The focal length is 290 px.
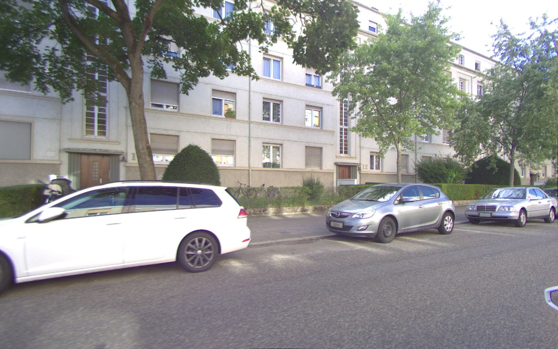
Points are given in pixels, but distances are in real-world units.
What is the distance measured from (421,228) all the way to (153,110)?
14787mm

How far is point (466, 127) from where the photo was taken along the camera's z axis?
20.3 meters

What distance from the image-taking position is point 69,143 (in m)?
14.2

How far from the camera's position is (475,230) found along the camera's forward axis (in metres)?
8.50

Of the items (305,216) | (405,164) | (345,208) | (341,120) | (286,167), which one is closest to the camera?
(345,208)

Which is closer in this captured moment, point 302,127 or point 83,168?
point 83,168

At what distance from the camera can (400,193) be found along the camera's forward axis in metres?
7.61

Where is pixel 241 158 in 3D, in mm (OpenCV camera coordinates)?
(-2642, -1176, 19041)

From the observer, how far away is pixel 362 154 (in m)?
24.6

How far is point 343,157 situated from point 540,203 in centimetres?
1361

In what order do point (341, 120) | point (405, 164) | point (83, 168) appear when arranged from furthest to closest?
point (405, 164)
point (341, 120)
point (83, 168)

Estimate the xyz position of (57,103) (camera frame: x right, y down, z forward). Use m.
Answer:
(-11.09, -3.49, 14.20)

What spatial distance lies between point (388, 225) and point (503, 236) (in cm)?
306

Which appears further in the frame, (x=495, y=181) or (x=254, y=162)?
(x=495, y=181)

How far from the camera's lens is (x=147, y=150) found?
8.80 metres

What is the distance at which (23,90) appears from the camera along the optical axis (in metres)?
13.6

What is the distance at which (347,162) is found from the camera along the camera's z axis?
2431 cm

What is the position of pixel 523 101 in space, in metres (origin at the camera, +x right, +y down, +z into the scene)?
(15.72, -4.69, 18.56)

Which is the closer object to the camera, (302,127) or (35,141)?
(35,141)

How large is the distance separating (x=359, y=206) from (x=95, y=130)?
14.9m

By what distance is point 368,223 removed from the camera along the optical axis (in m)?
7.03

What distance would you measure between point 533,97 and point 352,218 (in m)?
18.6

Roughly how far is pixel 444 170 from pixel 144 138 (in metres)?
21.4
